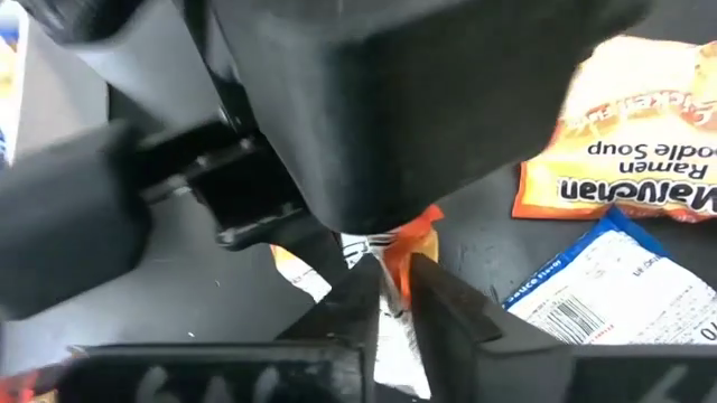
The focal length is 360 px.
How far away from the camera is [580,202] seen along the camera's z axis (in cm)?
20.7

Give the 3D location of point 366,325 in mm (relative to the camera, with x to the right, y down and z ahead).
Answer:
(1, 21, 64)

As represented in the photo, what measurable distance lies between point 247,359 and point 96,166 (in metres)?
0.064

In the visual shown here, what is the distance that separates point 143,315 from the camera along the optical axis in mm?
264

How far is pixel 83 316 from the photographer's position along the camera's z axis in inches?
10.85

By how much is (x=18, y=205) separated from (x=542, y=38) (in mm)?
95

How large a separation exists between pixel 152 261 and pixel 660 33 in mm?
398

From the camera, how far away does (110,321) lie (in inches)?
10.58

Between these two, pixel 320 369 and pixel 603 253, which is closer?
pixel 320 369

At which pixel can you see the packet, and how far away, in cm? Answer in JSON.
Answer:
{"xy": [394, 249], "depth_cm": 10.4}

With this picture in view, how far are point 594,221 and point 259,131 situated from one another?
204 millimetres

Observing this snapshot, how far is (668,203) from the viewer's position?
19.1 centimetres

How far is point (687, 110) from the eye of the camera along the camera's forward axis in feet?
0.595

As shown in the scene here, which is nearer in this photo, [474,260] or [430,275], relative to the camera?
[430,275]

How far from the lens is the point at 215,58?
88 mm

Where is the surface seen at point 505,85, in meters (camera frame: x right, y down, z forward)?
(0.018, -0.015, 0.045)

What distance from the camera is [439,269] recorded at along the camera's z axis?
9.2cm

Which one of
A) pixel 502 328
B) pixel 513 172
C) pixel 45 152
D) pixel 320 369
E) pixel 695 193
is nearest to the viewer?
pixel 320 369
